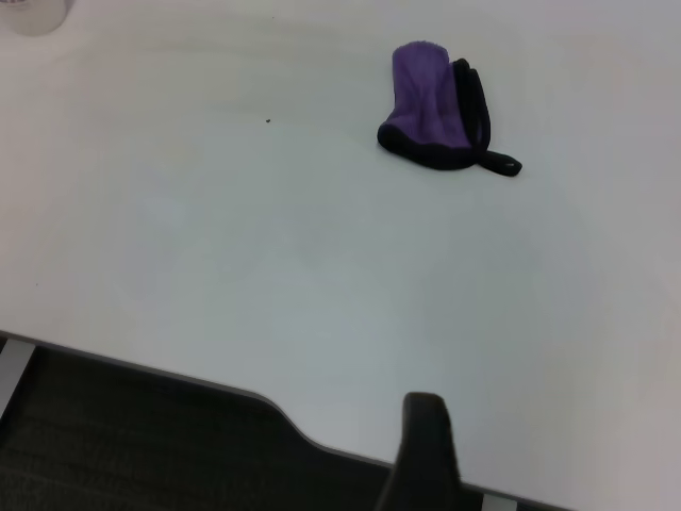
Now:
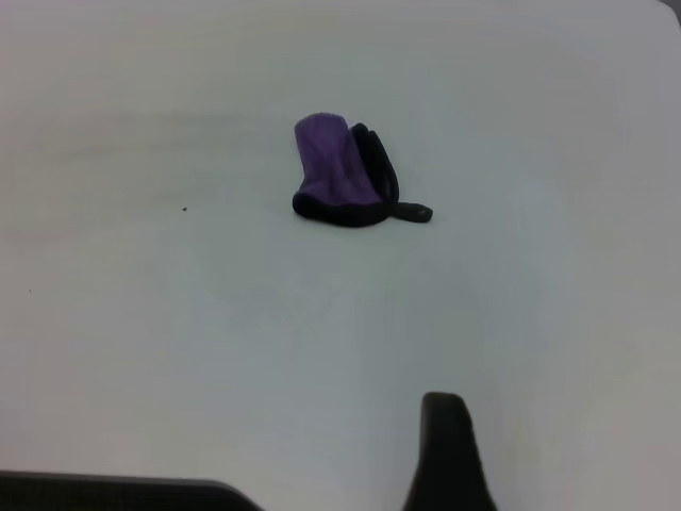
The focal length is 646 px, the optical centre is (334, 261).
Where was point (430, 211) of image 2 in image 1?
[519, 165]
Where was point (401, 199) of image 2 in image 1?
[491, 148]
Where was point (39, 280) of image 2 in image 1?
[119, 170]
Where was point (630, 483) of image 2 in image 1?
[673, 479]
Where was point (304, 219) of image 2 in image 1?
[387, 153]
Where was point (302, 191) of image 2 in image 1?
[389, 122]
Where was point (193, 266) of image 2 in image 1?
[268, 182]
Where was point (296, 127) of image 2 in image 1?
[395, 53]
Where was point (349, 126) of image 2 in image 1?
[451, 60]
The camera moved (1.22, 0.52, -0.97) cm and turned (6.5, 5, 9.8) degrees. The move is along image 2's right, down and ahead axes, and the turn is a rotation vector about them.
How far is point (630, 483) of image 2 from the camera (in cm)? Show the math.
Same point in image 1: (673, 479)
Lens distortion: small
Corrected for the turn = (673, 479) rotated by (-6.5, -5, -9.8) degrees = (654, 495)
Shift in x = 654 - 630 = 24 px
Pixels from centre = 654 - 334 = 320 px
Depth = (focal length × move right - pixels from centre × move ahead) / shift = (646 × 1.22 - 320 × (-0.97)) / 24 = (788.12 - (-310.4)) / 24 = 1098.52 / 24 = 45.8 cm
